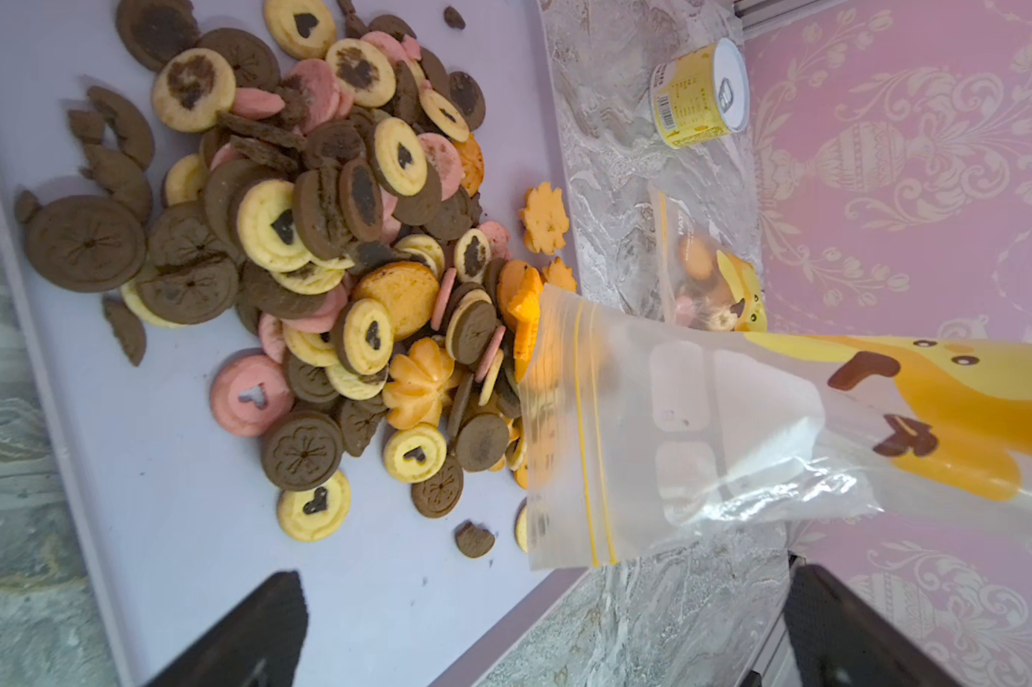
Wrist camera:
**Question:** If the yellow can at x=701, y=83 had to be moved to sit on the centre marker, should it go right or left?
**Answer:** Left.

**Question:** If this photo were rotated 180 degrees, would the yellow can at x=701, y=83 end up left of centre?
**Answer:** Yes.

